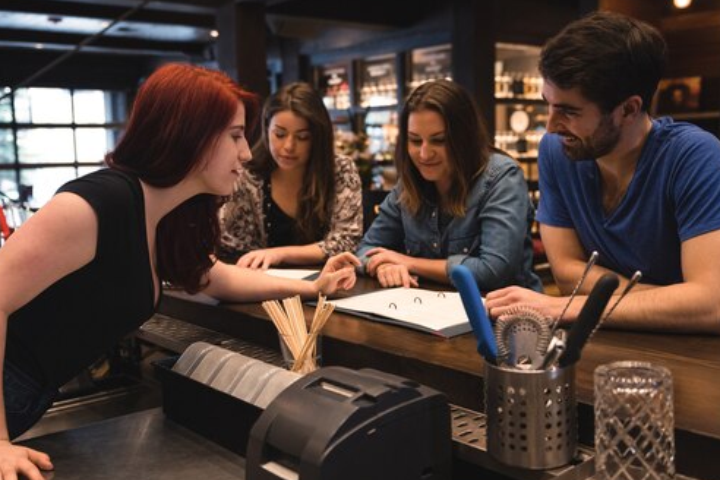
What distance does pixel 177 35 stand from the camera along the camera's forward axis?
11.0 meters

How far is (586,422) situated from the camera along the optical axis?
109 centimetres

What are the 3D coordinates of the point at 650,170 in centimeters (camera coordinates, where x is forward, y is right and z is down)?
(166, 62, -15)

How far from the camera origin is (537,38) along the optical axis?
349 inches

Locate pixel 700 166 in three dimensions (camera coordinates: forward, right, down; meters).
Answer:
(1.60, 0.70, -0.15)

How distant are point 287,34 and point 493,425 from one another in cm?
879

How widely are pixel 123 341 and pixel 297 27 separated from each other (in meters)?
7.63

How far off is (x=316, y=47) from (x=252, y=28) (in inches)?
192

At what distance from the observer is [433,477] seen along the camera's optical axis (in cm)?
106

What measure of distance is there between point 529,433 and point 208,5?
5127 millimetres

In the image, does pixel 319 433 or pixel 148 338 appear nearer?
pixel 319 433

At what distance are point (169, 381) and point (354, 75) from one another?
29.6 ft

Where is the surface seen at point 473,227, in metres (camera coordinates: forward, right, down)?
(2.24, 0.33, -0.04)

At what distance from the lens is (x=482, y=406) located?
121cm

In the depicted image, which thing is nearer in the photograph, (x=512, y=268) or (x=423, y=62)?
(x=512, y=268)

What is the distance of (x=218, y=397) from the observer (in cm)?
128

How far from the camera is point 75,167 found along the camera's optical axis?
12934 mm

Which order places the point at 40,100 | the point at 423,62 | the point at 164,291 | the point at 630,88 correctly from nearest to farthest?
the point at 630,88, the point at 164,291, the point at 423,62, the point at 40,100

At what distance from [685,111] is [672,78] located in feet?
1.85

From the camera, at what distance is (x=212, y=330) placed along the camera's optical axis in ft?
5.89

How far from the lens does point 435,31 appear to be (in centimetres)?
872

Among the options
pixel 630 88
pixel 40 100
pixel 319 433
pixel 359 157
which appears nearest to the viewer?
pixel 319 433

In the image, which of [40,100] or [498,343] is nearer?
[498,343]
